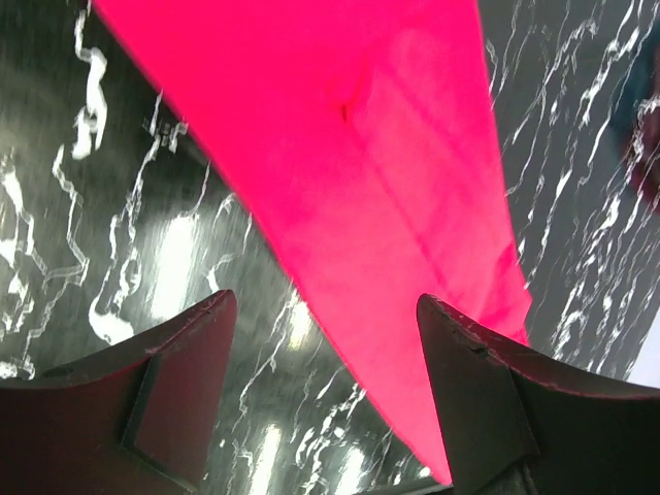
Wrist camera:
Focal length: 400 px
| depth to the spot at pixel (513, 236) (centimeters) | 40.7 |
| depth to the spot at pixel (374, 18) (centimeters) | 26.1 |
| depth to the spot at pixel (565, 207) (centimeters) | 43.9 |
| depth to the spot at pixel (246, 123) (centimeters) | 24.1 |
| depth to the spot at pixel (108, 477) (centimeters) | 6.9 |
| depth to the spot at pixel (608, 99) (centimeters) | 42.0 |
